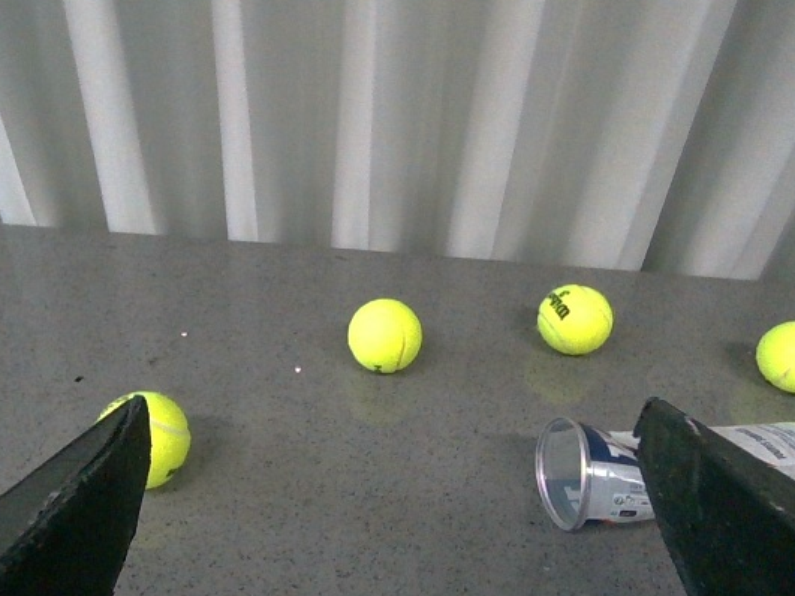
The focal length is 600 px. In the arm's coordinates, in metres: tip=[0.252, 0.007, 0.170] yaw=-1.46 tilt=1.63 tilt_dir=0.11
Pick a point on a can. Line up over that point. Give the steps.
Can: at (590, 479)
Where the gripper would land: below the picture
Gap right in the picture ≈ 0.161 m
Gap up in the picture ≈ 0.207 m
Picture right, in the arm's axes = (cos(yaw), sin(yaw)) = (cos(-1.46), sin(-1.46)) = (0.111, -0.994)
Picture up, in the arm's axes = (-sin(yaw), cos(yaw)) = (0.994, 0.111)
Move = gap right · picture right + gap up · picture up = 0.161 · (0.111, -0.994) + 0.207 · (0.994, 0.111) = (0.224, -0.137) m
Goal = tip + move = (0.252, 0.007) + (0.224, -0.137) = (0.476, -0.130) m
Distance to move = √(0.224² + (-0.137)²) = 0.263 m
Already lined up (within 0.02 m)? 0.263 ≥ 0.02, so no
